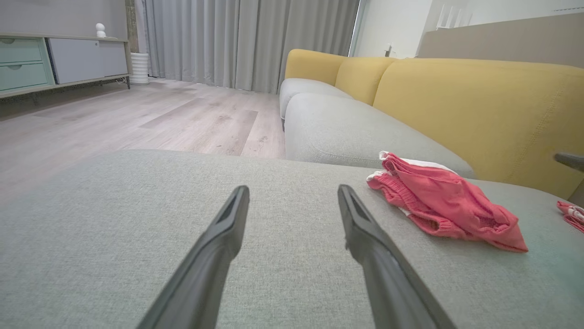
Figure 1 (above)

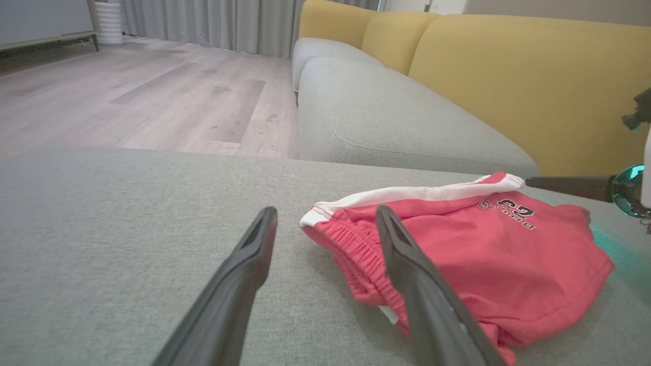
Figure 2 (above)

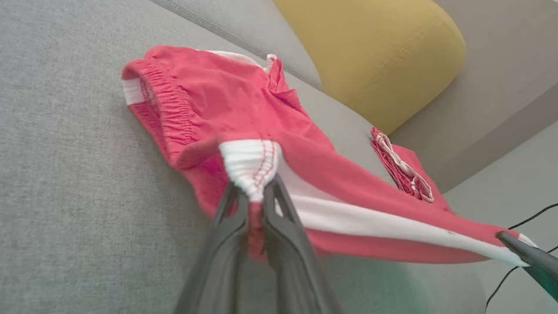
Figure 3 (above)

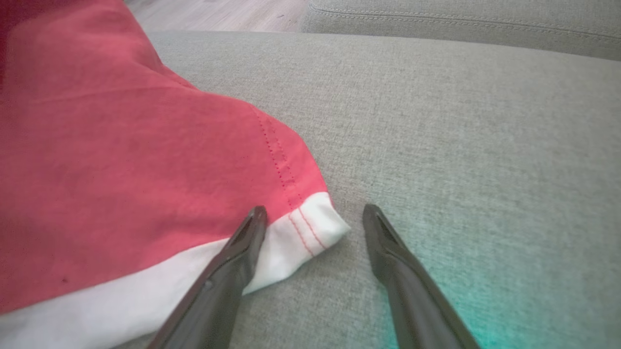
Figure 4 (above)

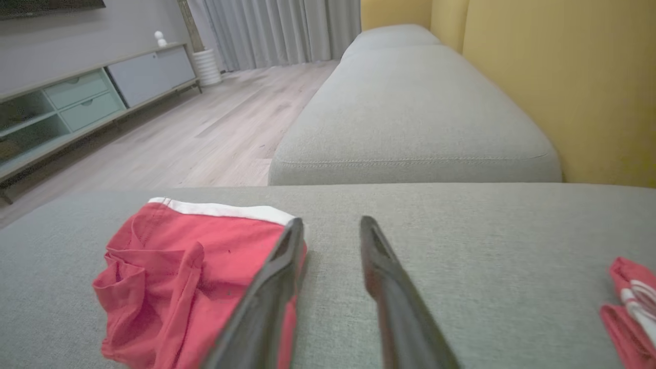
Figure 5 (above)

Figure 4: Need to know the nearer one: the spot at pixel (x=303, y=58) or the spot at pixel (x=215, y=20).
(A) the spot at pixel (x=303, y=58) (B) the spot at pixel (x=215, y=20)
(A)
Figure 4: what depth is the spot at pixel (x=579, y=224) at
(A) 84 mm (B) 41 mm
(A)
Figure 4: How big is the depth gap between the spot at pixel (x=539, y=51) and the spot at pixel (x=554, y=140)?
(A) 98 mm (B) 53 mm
(B)
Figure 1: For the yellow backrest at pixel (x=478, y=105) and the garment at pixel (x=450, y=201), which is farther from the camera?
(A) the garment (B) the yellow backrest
(B)
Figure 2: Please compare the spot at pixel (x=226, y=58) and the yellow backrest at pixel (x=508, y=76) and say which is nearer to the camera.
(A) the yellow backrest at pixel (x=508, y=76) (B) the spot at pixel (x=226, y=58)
(A)
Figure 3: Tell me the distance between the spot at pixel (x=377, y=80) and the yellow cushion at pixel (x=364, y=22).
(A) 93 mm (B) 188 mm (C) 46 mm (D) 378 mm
(B)
